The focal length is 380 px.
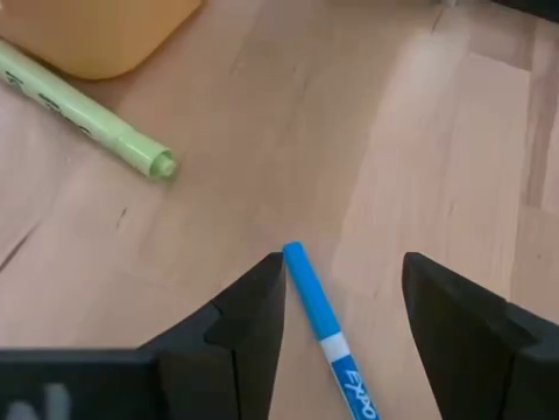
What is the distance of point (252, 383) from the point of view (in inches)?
3.17

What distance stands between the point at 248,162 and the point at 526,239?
164 mm

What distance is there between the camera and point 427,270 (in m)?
0.088

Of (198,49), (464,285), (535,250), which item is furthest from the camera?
(198,49)

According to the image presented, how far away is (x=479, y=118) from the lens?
0.236 metres

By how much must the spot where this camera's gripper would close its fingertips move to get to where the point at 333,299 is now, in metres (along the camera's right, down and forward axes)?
(0.009, 0.025, 0.078)

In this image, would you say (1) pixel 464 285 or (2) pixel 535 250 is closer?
(1) pixel 464 285

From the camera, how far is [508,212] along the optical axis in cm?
21.1

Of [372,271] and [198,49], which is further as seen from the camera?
[198,49]

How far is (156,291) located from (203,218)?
0.042 meters

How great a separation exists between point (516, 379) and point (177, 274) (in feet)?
0.513

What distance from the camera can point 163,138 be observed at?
0.704 feet

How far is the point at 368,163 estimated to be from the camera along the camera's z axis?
217 millimetres

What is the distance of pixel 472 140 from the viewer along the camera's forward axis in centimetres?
22.9

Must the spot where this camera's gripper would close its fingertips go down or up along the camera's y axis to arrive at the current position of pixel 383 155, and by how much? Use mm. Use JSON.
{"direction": "up", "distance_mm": 51}

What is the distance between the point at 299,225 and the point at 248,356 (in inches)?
5.08

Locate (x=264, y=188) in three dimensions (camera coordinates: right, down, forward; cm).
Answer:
(-0.8, -1.2, 20.7)

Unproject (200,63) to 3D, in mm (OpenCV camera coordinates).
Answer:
(-48, -90, 237)

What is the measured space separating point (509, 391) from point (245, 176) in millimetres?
168

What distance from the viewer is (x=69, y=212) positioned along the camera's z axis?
19.5 centimetres

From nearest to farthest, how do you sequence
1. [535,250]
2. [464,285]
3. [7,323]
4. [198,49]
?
1. [464,285]
2. [7,323]
3. [535,250]
4. [198,49]

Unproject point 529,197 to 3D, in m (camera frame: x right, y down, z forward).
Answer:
(0.150, -0.007, 0.216)

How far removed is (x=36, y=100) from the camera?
21.8 cm

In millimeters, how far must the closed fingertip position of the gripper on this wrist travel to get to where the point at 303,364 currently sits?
85

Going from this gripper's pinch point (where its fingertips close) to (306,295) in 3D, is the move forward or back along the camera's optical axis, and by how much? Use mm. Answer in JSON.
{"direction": "forward", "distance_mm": 71}

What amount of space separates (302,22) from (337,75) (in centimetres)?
4.8

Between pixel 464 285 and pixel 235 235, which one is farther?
pixel 235 235
